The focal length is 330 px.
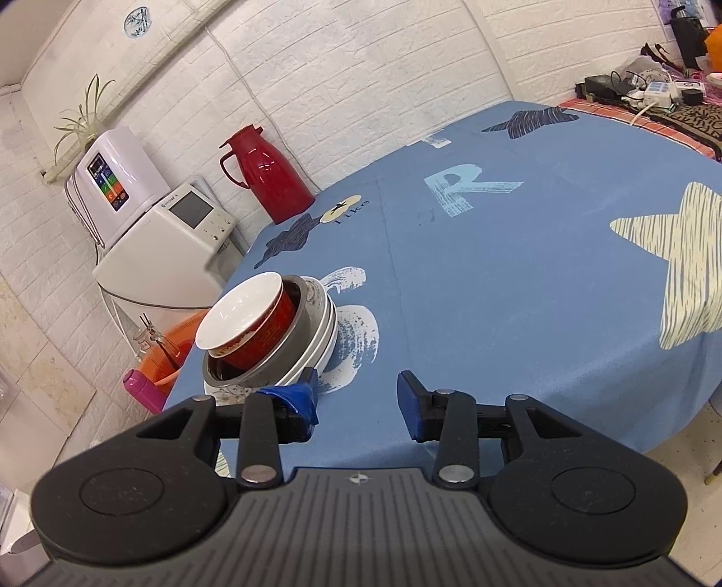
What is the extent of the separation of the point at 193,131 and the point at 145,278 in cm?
48.4

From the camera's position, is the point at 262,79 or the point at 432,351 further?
the point at 262,79

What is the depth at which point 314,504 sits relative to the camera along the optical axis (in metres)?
0.049

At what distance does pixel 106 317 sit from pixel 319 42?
1139 millimetres

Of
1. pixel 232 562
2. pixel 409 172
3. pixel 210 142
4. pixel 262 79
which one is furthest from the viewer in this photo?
pixel 210 142

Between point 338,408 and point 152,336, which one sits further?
point 152,336

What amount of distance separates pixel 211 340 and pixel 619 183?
48.5 cm

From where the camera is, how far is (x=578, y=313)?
222 millimetres

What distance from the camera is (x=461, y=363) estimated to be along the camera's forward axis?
253mm

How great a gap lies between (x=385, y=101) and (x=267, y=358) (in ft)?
2.787

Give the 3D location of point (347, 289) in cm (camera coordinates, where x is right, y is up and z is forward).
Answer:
(-1.6, 0.5, 43.7)

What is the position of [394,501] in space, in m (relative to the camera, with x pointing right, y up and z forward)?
(0.006, -0.036, 0.050)

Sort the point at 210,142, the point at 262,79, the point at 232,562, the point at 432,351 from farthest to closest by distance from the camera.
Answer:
the point at 210,142
the point at 262,79
the point at 432,351
the point at 232,562

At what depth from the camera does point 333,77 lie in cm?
81.4

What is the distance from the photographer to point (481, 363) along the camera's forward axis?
0.242m

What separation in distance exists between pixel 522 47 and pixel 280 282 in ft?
3.298

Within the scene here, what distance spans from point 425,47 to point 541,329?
2.939ft

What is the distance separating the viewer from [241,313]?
0.327 m

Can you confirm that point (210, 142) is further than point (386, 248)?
Yes

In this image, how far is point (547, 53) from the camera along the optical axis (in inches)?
28.40

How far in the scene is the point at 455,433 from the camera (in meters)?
0.072

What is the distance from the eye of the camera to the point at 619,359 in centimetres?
17.5

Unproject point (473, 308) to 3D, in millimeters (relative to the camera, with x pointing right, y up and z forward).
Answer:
(102, -13, 291)
